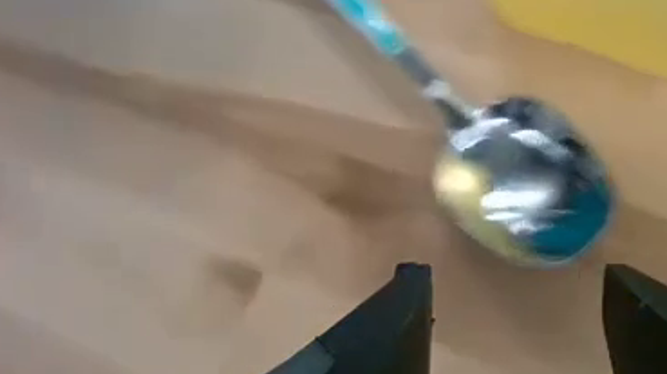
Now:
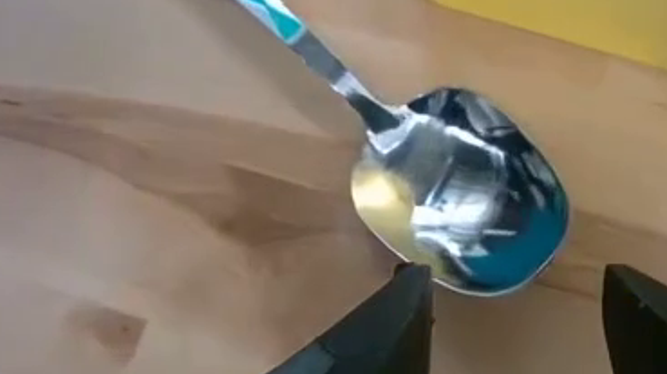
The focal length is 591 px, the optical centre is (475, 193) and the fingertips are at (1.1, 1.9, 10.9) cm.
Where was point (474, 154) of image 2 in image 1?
[537, 153]
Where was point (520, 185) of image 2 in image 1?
[571, 180]
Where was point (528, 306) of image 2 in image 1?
[575, 278]
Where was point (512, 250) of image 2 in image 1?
[561, 232]
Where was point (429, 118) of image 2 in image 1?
[501, 122]
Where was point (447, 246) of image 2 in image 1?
[508, 226]
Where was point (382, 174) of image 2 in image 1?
[459, 165]
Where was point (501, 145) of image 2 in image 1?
[560, 147]
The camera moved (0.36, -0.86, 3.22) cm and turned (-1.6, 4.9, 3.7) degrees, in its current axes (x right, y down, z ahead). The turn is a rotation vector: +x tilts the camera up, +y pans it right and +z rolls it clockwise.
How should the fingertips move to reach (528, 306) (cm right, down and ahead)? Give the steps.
Same point in image 1: (575, 278)
Lens distortion: small
Corrected for the turn = (575, 278) rotated by (1.6, -4.9, -3.7) degrees = (528, 255)
Disparity in y = 255 - 306 = -51 px
Pixels from centre = 255 - 193 = 62 px
Depth = (focal length · move down - pixels from centre · move ahead) / disparity = (591 · (-0.86) - 62 · 3.22) / (-51) = (-508.26 - 199.64) / (-51) = -707.9 / (-51) = 13.9 cm
Right of the camera = (x - centre x) · depth / focal length = (528 - 475) · 13.9 / 591 = 1.2 cm
Down from the camera = (y - centre y) · depth / focal length = (306 - 193) · 13.9 / 591 = 2.7 cm
From the fingertips = (right, down, depth) - fingertips = (1.2, 2.7, 13.9) - (1.1, 1.9, 10.9) = (0.1, 0.8, 3.0) cm
Would closing now pinch that exact spot? no
